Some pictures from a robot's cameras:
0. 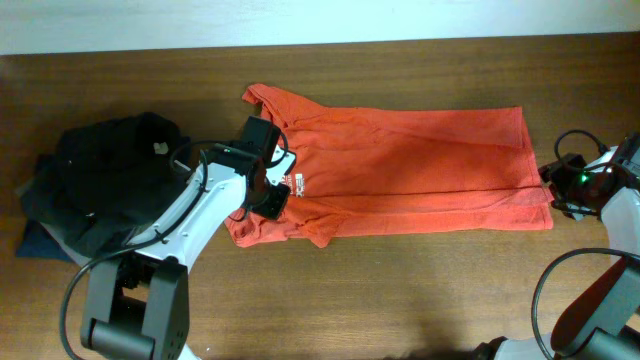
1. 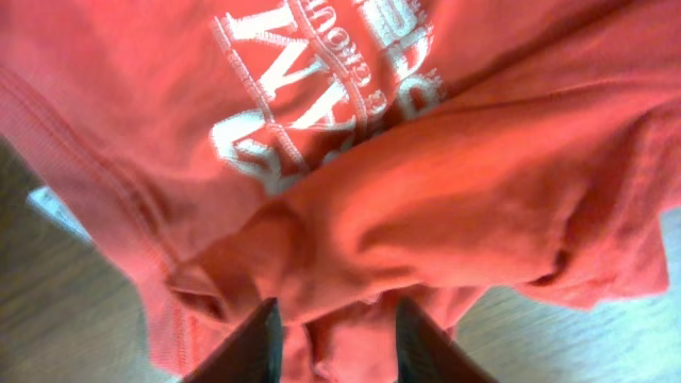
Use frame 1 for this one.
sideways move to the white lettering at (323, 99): 0.006 m left.
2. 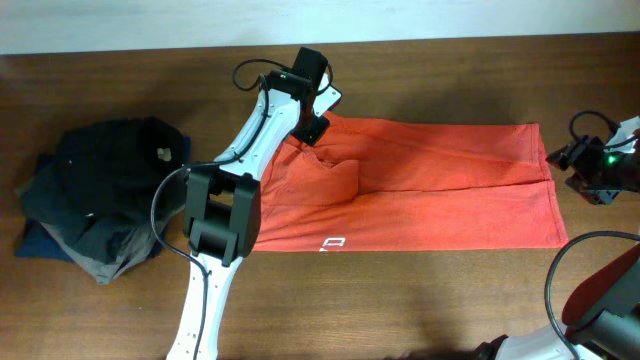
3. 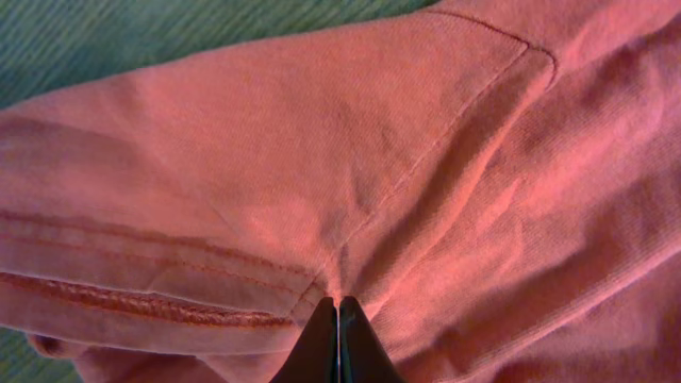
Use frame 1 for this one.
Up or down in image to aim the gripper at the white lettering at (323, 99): Up.
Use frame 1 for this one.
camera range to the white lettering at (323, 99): 0.130 m.
